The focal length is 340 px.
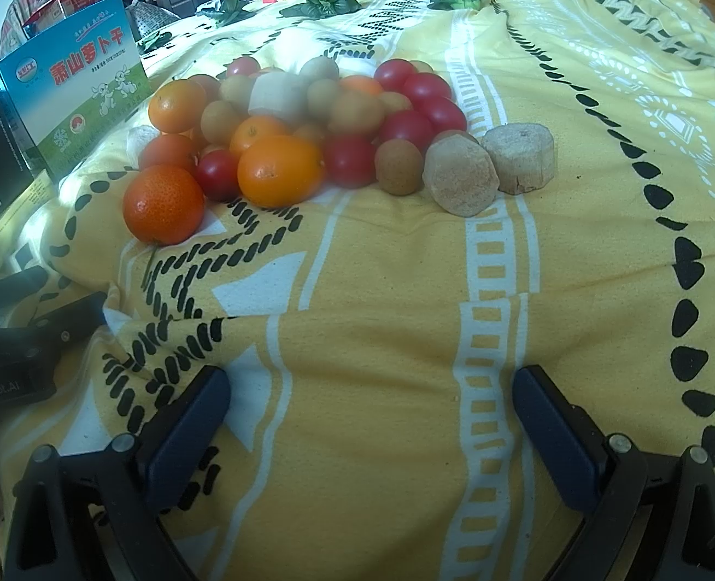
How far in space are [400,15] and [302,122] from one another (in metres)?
0.37

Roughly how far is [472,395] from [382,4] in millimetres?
671

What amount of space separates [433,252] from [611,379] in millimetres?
75

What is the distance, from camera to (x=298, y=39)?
277mm

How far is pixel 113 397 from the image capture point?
0.09 metres

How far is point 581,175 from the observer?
122mm

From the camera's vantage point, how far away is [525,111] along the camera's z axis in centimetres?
15.4

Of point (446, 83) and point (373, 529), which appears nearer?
point (373, 529)

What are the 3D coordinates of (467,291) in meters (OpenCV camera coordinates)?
(0.035, 0.000, 0.104)

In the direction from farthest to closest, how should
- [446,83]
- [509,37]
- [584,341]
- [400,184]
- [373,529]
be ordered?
[509,37], [446,83], [400,184], [584,341], [373,529]

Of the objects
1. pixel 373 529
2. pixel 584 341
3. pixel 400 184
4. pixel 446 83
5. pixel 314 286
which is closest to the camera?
pixel 373 529

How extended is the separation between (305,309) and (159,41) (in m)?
0.86

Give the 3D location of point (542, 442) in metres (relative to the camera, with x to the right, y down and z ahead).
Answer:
(0.050, 0.042, 0.075)

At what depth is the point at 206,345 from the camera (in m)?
0.10

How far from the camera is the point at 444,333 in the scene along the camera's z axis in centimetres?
9.5

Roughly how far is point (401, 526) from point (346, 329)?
0.186 feet

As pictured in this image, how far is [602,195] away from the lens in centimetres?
11.2

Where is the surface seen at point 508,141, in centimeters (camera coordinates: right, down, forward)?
(6.6, -6.6, 12.7)

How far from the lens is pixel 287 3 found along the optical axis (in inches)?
22.82

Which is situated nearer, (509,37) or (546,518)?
(546,518)

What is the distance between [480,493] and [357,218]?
108 millimetres

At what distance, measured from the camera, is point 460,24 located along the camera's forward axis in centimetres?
30.3

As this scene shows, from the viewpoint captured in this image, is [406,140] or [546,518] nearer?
[546,518]
